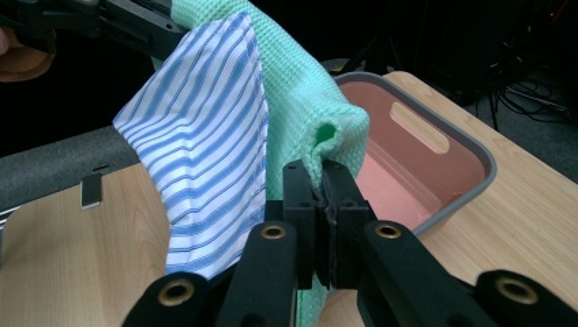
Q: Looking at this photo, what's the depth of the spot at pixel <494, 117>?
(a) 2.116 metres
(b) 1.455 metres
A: b
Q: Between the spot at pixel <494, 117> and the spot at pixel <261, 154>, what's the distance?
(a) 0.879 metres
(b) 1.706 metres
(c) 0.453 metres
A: b
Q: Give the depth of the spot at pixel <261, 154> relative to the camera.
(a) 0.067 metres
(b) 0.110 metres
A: b
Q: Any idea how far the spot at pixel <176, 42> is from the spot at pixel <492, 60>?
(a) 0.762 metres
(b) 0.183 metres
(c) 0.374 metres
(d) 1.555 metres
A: d
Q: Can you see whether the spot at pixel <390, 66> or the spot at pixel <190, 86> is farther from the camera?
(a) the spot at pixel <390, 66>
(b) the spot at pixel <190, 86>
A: a
